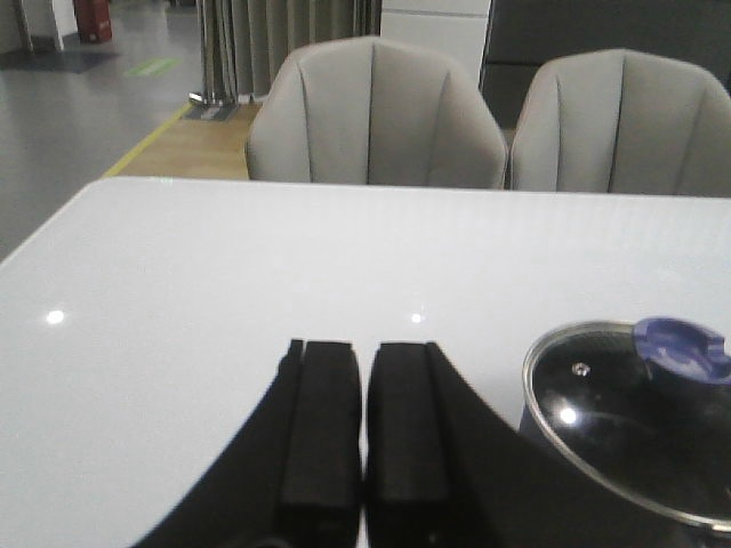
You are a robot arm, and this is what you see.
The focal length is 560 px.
[request] What's the distance from my viewpoint to the spot at pixel column 655, row 138? Tell me briefly.
[reply] Depth: 43.5 inches.
[request] Between the spot at pixel column 444, row 349 and the spot at pixel column 655, row 138, what's the distance? Tell me briefly.
[reply] About 32.0 inches, straight-line.
[request] Say which is more distant from the camera: the spot at pixel column 612, row 348 or the spot at pixel column 444, row 349. Answer in a sentence.
[reply] The farther one is the spot at pixel column 444, row 349.
[request] how far away is the spot at pixel column 290, row 219 from the camera in this shot
Tell me briefly.
[reply] Depth: 29.8 inches.
